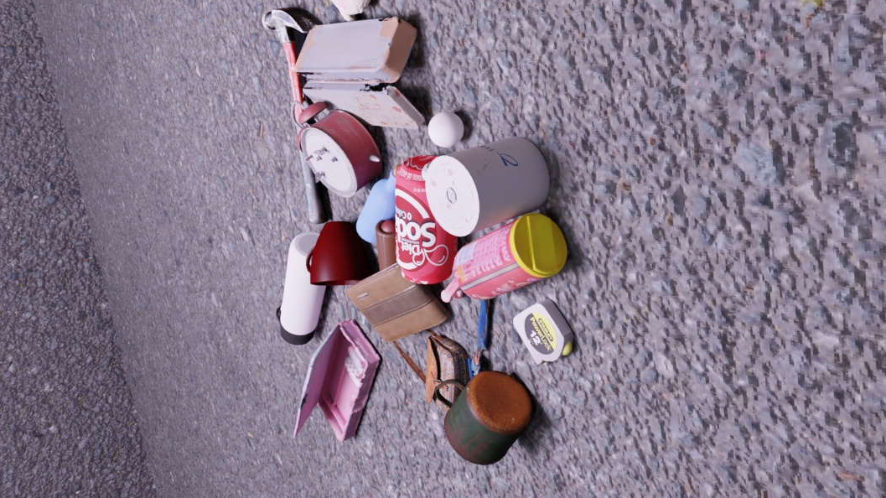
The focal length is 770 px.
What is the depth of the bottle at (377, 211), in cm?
100.5
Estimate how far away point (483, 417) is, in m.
0.87
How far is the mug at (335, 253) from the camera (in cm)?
113.1
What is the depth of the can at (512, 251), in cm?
81.9
